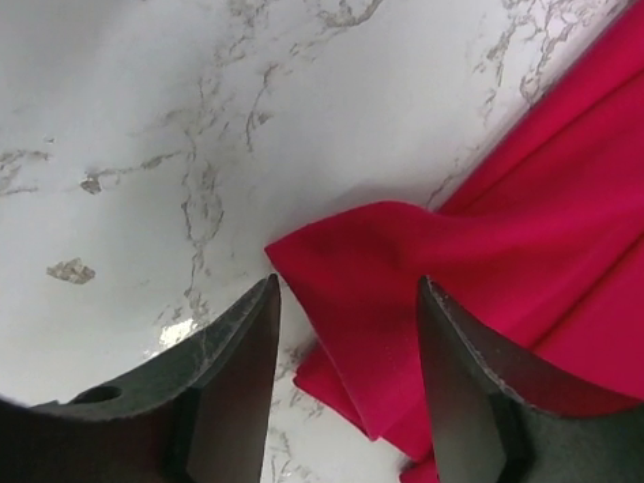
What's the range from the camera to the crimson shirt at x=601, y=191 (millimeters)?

The crimson shirt at x=601, y=191 sits about 168 mm away.

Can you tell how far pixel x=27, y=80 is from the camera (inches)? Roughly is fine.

Close to 5 in.

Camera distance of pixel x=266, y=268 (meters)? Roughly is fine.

It's roughly 0.16 m from the lens.

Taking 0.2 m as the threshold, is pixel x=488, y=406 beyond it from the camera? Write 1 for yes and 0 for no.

0

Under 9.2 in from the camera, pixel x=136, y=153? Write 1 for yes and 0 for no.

1

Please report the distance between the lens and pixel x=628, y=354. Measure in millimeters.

I'd say 216 mm.

